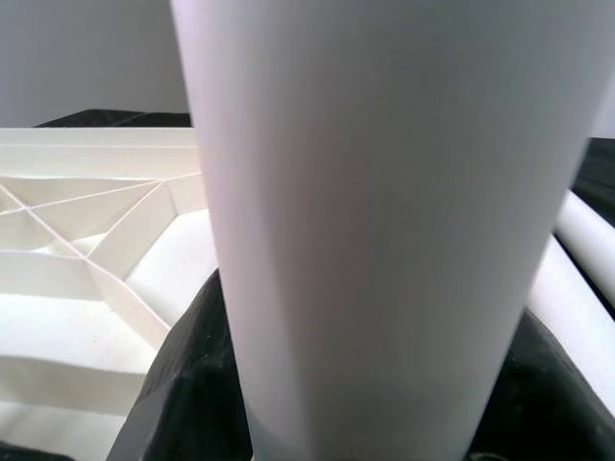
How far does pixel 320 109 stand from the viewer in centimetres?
4.3

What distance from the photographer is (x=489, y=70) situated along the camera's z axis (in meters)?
0.040

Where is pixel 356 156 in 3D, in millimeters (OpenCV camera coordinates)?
(6, -8, 45)

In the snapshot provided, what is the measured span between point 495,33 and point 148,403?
0.210 feet

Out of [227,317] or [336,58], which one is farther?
[227,317]

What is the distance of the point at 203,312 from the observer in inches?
2.59

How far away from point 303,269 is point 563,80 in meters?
0.037

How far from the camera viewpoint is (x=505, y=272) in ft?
0.175

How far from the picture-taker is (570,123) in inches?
1.76

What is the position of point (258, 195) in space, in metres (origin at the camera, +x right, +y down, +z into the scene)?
(-0.006, -0.004, 0.050)

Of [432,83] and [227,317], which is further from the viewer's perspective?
[227,317]

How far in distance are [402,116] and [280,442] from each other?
0.166 feet

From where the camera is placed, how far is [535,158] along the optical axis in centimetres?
4.5

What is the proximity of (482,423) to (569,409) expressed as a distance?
0.040ft

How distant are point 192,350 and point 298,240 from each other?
2.5cm

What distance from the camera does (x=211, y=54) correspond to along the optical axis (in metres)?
0.045

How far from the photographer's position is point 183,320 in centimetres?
6.7

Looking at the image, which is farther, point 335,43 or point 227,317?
point 227,317

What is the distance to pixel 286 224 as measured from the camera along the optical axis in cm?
5.0

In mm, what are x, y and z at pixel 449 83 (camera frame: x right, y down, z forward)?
(15, -15, 41)
